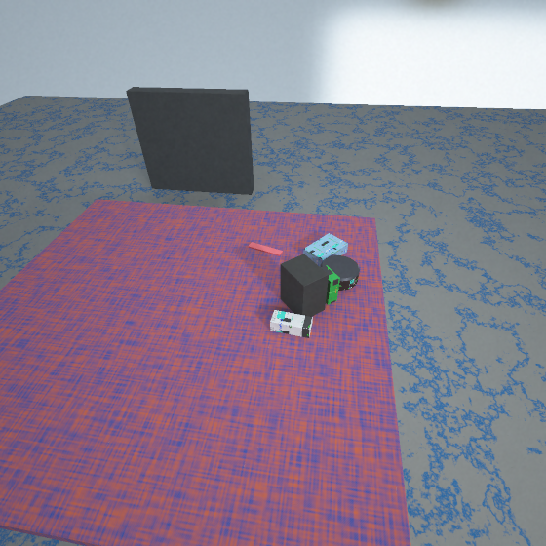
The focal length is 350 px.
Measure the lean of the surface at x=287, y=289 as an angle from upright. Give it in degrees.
0 deg.
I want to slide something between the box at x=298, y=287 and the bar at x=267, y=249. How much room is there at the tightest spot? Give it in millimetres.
123mm.
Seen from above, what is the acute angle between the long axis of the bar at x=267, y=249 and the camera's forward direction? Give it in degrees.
63 deg.
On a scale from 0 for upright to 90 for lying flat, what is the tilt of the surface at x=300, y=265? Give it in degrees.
90 deg.
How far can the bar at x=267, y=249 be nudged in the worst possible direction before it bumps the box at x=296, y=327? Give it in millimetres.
200mm.
